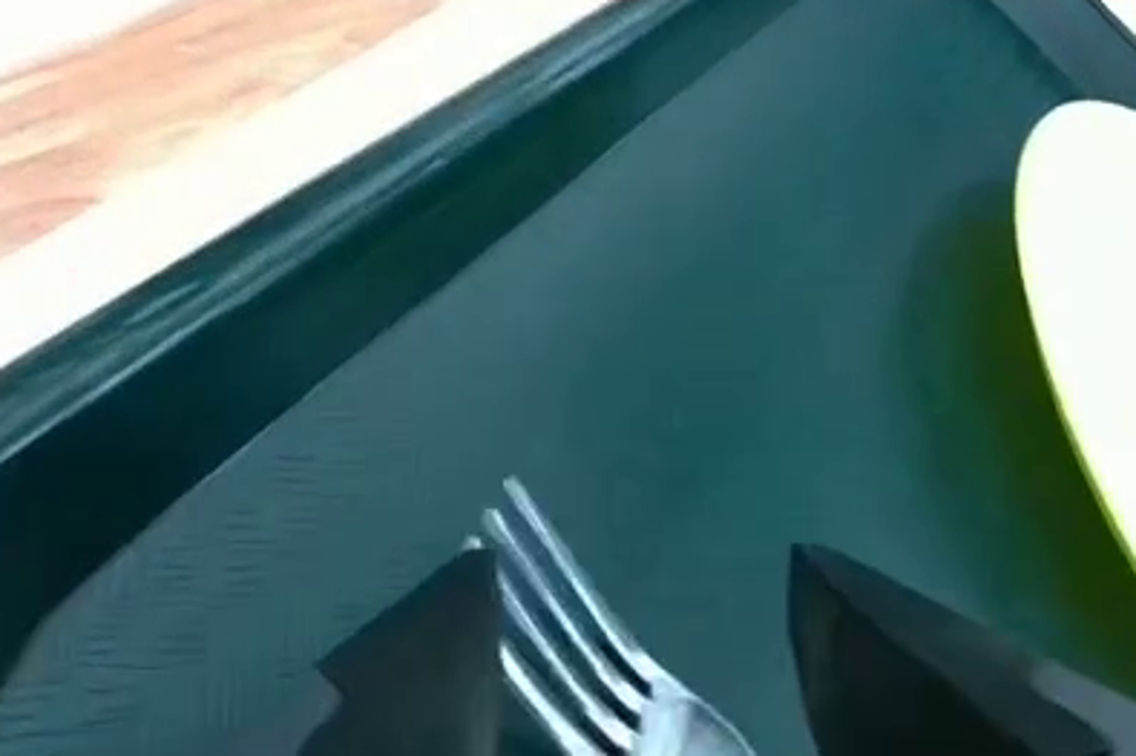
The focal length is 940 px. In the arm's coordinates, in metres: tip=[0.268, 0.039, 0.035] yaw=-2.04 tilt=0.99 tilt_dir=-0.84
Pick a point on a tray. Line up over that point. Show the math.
Tray: at (642, 291)
Going straight down, the gripper lands at: (500, 674)
Error right in the image ≈ 0.028 m
Error up in the image ≈ 0.082 m
Image right, in the arm's axes = (cos(yaw), sin(yaw)) = (cos(-2.04), sin(-2.04)) = (-0.452, -0.892)
Image up, in the arm's axes = (-sin(yaw), cos(yaw)) = (0.892, -0.452)
Move = error right × image right + error up × image up = 0.028 × (-0.452, -0.892) + 0.082 × (0.892, -0.452) = (0.060, -0.062) m
Target = tip + move = (0.268, 0.039) + (0.060, -0.062) = (0.328, -0.023) m
Distance to move = √(0.060² + (-0.062)²) = 0.086 m
Lined up before moving (within 0.02 m)? 0.086 ≥ 0.02, so no
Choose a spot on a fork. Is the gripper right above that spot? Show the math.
Fork: at (648, 743)
Going straight down, the gripper lands at: (500, 674)
Error right in the image ≈ 0.025 m
Error up in the image ≈ -0.007 m
Image right, in the arm's axes = (cos(yaw), sin(yaw)) = (cos(-2.04), sin(-2.04)) = (-0.452, -0.892)
Image up, in the arm's axes = (-sin(yaw), cos(yaw)) = (0.892, -0.452)
Move = error right × image right + error up × image up = 0.025 × (-0.452, -0.892) + (-0.007) × (0.892, -0.452) = (-0.018, -0.019) m
Target = tip + move = (0.268, 0.039) + (-0.018, -0.019) = (0.250, 0.020) m
Distance to move = √((-0.018)² + (-0.019)²) = 0.026 m
Lined up (within 0.02 m)? 0.026 ≥ 0.02, so no
